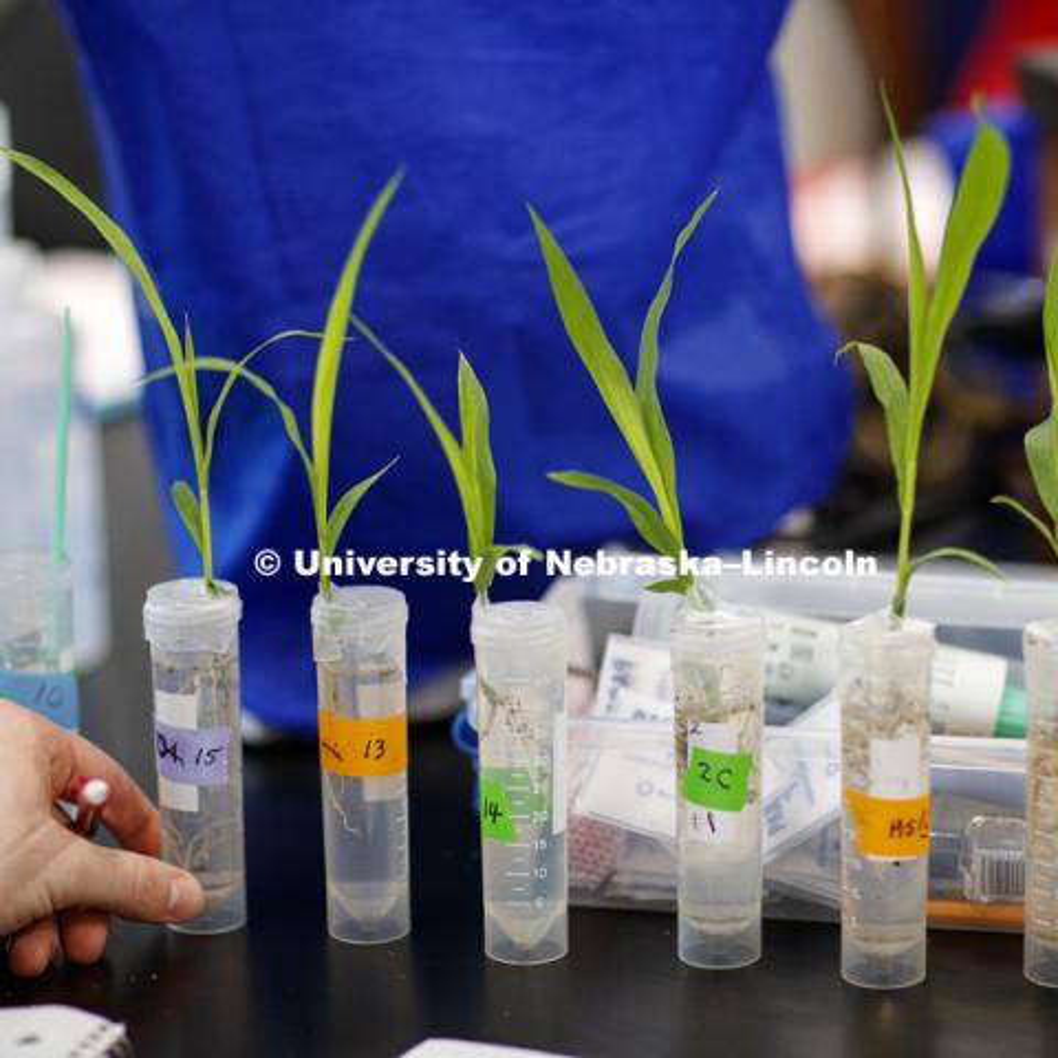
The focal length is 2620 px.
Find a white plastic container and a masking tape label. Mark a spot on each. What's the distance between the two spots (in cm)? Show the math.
White plastic container: pixel (521, 779), depth ~ 82.9 cm
Masking tape label: pixel (179, 721), depth ~ 85.5 cm
Offset across the image ~ 11.3 cm
Depth offset = 85.5 - 82.9 = 2.6 cm
Distance = sqrt(offset across the image**2 + depth offset**2) = sqrt(11.3**2 + 2.6**2) = 11.6 cm
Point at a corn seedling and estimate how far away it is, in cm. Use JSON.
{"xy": [933, 327], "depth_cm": 78.2}
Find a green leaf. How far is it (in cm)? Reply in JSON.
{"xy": [338, 344], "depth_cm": 81.7}
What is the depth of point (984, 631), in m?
0.974
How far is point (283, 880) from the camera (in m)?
0.916
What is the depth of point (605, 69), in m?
1.015
